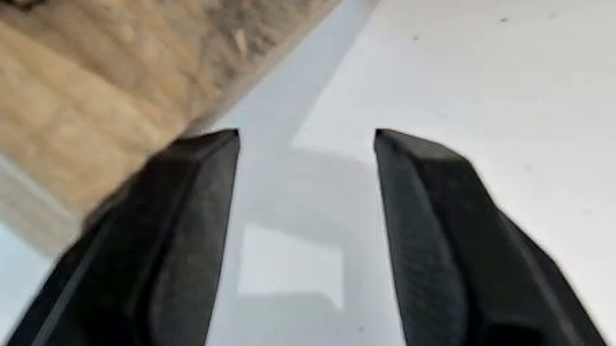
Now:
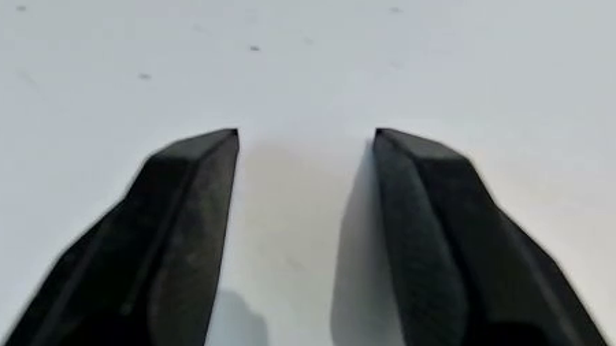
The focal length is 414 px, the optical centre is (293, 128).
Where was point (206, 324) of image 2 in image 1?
on the gripper
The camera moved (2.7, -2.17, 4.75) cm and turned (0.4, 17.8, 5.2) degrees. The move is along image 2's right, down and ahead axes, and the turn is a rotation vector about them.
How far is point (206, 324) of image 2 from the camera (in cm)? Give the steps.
Same point in image 1: it moves with the camera, so can't triangulate
Depth ≈ 7.3 cm
